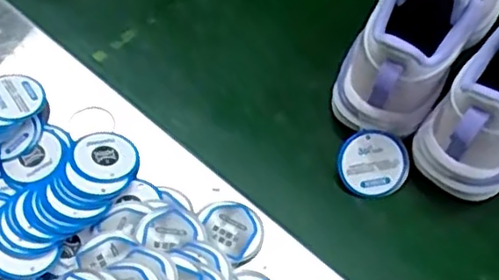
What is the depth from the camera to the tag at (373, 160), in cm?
47.8
